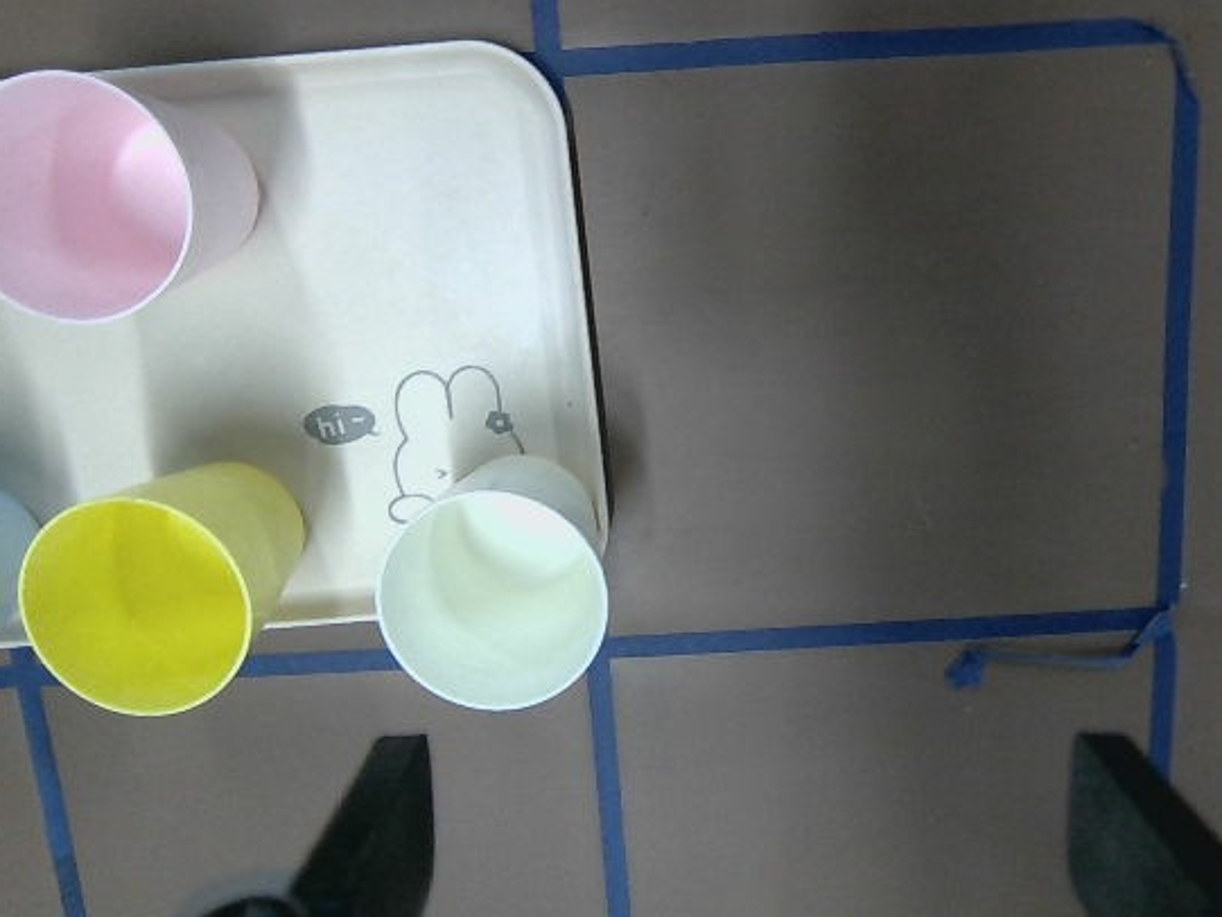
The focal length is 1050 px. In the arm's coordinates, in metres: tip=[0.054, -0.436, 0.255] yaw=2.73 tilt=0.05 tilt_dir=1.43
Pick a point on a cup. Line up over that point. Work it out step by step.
Cup: pixel (154, 583)
Where the gripper would land: (705, 414)
Gap right in the image ≈ -0.210 m
Gap up in the image ≈ -0.054 m
Image right, in the arm's axes = (cos(yaw), sin(yaw)) = (cos(2.73), sin(2.73)) = (-0.916, 0.400)
Image up, in the arm's axes = (-sin(yaw), cos(yaw)) = (-0.400, -0.916)
Move = gap right * image right + gap up * image up = -0.210 * (-0.916, 0.400) + (-0.054) * (-0.400, -0.916) = (0.214, -0.035) m
Goal = tip + move = (0.054, -0.436) + (0.214, -0.035) = (0.268, -0.471) m
Distance to move = sqrt(0.214^2 + (-0.035)^2) = 0.217 m
Already lined up (within 0.02 m)? 0.217 >= 0.02, so no
